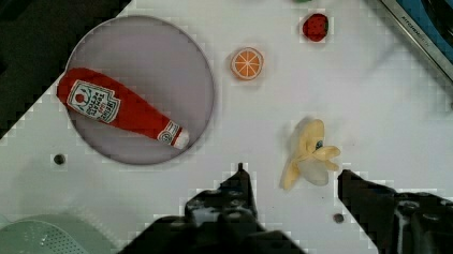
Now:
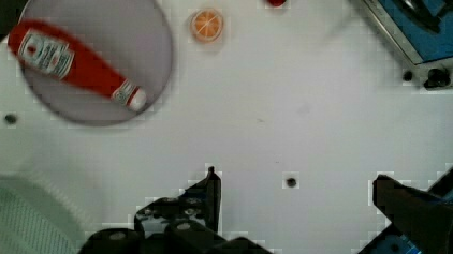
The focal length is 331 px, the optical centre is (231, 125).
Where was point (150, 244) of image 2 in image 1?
on the gripper
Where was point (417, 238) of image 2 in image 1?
on the gripper
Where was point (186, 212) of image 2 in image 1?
on the gripper
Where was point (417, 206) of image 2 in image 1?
on the gripper
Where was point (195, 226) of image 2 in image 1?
on the gripper
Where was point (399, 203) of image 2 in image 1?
on the gripper
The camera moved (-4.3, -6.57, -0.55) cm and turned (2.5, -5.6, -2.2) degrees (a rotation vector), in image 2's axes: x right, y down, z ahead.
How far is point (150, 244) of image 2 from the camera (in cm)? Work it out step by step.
In image 1: it moves with the camera, so can't triangulate
Depth by eye ≈ 10.1 cm
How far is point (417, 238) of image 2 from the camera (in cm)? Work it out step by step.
In image 1: it moves with the camera, so can't triangulate
Depth by eye ≈ 13.5 cm
